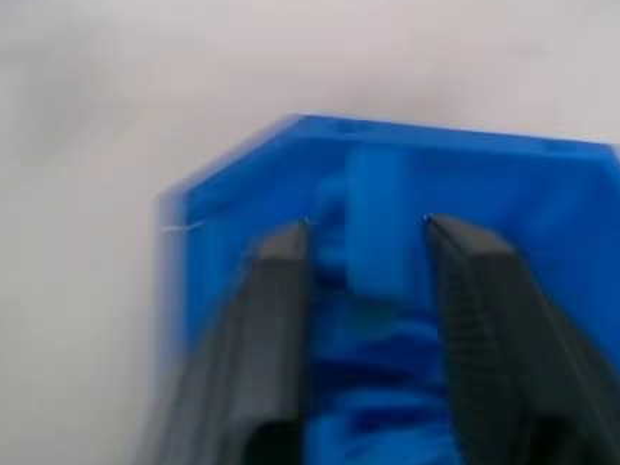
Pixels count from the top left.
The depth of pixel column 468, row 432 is 7.4 cm.
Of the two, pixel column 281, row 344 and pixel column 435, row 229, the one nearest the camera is pixel column 281, row 344.
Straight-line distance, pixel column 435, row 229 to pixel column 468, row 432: 3.1 cm.
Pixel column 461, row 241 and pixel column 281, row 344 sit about 3.2 cm from each other.
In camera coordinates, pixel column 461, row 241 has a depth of 8.1 cm.
